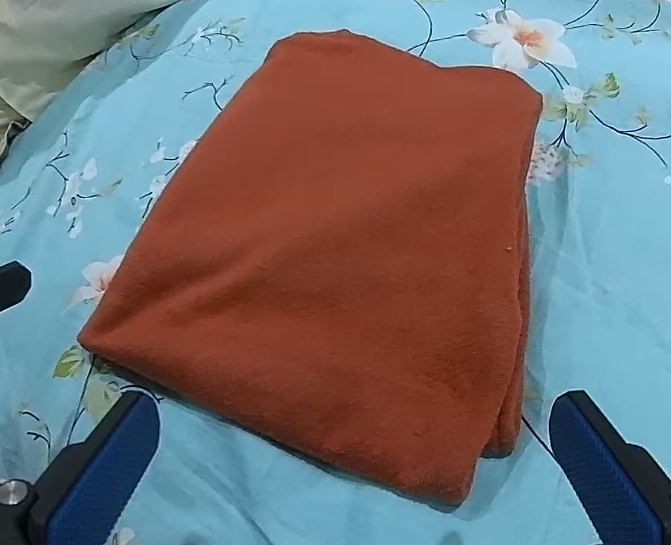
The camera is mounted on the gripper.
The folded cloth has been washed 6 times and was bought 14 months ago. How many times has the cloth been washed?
6 times
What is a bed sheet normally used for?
Covering a mattress
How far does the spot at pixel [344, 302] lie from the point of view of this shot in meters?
approx. 0.234 m
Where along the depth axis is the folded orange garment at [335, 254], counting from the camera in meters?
approx. 0.247 m
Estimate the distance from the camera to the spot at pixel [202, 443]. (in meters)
approx. 0.226 m
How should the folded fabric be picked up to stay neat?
Grip all its layers together
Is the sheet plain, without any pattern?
No, it has flowers
